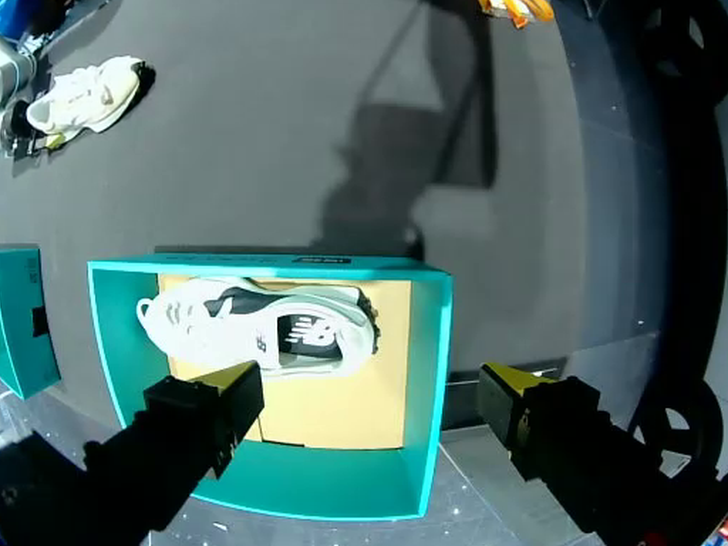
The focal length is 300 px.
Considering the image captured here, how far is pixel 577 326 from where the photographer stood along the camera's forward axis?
39.5 centimetres

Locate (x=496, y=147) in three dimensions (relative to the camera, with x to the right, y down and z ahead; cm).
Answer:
(17.9, -17.1, 35.5)

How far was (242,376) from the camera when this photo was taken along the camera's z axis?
9.1 cm

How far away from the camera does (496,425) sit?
0.087 metres

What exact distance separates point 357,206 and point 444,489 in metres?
0.491

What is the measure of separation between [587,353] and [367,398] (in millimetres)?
1410

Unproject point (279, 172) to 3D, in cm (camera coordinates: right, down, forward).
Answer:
(-10.8, -12.4, 35.4)

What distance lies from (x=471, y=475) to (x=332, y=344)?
222mm

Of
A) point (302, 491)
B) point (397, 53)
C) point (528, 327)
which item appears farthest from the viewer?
point (528, 327)

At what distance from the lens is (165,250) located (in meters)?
0.362

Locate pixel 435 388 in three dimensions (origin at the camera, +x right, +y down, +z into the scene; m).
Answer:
(0.063, 0.105, 0.251)

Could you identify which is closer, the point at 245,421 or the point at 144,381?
the point at 245,421

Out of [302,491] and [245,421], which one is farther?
[302,491]

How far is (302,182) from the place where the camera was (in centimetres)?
35.6

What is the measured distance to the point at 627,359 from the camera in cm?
120.5

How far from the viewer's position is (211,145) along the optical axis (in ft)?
1.136

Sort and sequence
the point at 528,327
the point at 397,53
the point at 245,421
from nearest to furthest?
the point at 245,421, the point at 397,53, the point at 528,327

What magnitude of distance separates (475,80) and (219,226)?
40.6cm

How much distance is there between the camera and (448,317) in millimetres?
241

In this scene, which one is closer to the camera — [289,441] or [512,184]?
[512,184]

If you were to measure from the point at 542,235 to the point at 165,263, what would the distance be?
45.8cm

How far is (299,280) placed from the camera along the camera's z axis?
0.364m

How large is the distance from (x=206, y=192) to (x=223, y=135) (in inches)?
3.15
